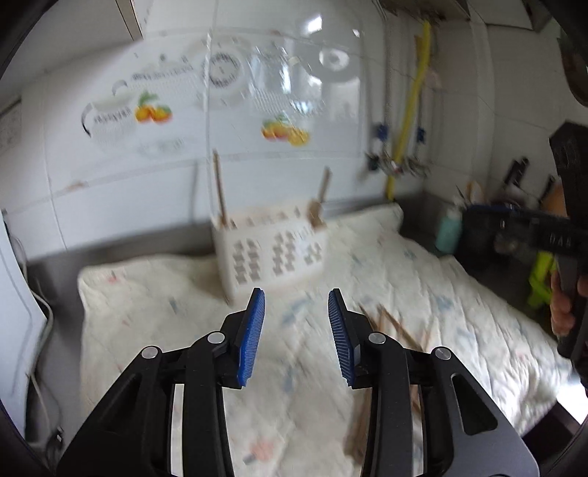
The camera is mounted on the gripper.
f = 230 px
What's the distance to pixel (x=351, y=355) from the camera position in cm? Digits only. 7.2
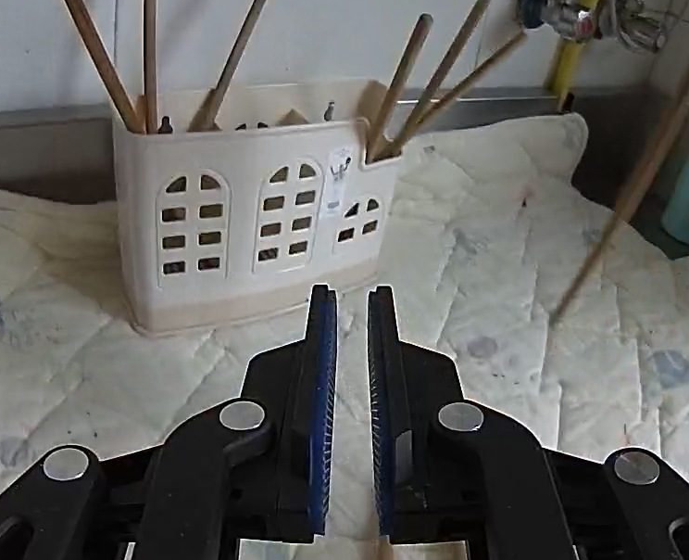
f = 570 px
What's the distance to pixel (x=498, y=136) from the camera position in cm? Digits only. 52.3
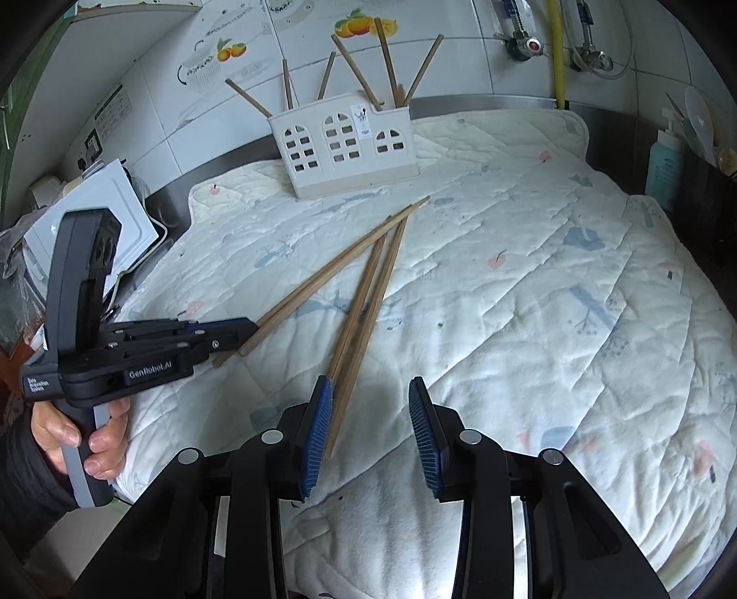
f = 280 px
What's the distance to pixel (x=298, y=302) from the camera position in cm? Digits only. 21.9
